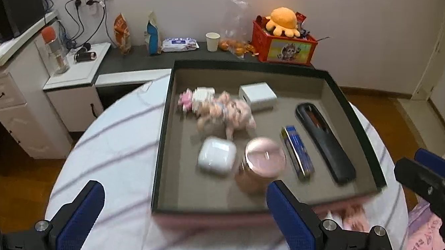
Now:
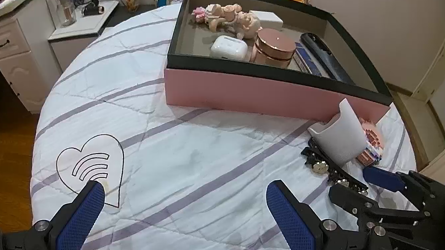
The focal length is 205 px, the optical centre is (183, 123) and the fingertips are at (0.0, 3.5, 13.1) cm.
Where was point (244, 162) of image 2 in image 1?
out of view
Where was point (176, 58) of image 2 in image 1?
[160, 210]
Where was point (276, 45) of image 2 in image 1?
[262, 172]
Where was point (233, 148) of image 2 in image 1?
out of view
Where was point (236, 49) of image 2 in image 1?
[224, 157]
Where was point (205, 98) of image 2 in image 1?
[192, 226]
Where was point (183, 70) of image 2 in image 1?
[168, 215]
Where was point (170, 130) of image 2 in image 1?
out of view
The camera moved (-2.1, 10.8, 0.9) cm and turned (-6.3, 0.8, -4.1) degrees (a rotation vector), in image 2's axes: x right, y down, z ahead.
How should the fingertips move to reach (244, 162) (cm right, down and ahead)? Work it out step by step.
Match in image 1: out of view, so can't triangulate
Estimated depth ≈ 16.8 cm
Right of the camera ≈ 5.2 cm
Down from the camera ≈ 3.3 cm
From the fingertips = (right, down, depth) − fingertips = (5.2, 3.3, 16.8) − (0.0, 3.5, 13.1) = (5.2, -0.2, 3.7) cm
Between the fingers? no
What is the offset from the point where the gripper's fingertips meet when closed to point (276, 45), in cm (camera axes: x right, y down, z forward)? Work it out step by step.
Match in image 1: (262, 172)
Lens distortion: too large to triangulate
Estimated depth ≈ 18.2 cm
Right of the camera ≈ 9.5 cm
Down from the camera ≈ -8.0 cm
From the fingertips = (right, down, depth) − fingertips = (9.5, -8.0, 18.2) − (0.0, 3.5, 13.1) = (9.5, -11.5, 5.1) cm
Between the fingers? no
